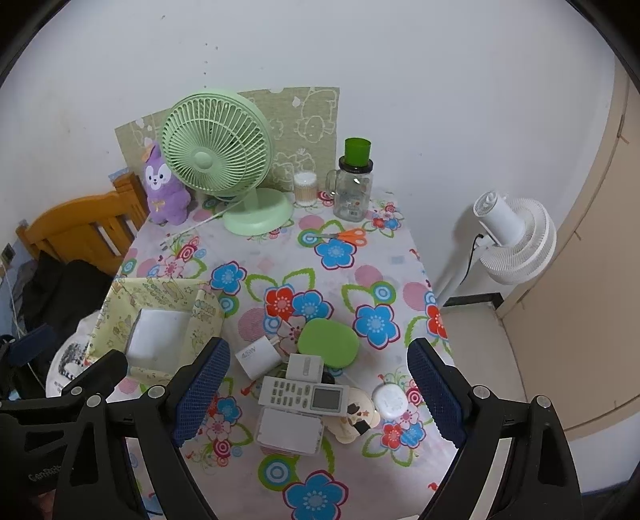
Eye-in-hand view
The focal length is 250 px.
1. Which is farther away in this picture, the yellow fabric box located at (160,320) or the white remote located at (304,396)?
The yellow fabric box.
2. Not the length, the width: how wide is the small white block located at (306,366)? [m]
Around 0.050 m.
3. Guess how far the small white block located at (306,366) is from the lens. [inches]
Around 12.6 in.
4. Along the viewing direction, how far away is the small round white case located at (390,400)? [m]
Around 0.296 m.
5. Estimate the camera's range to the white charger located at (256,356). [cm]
Around 33.1 cm.
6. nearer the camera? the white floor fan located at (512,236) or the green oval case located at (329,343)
The green oval case.
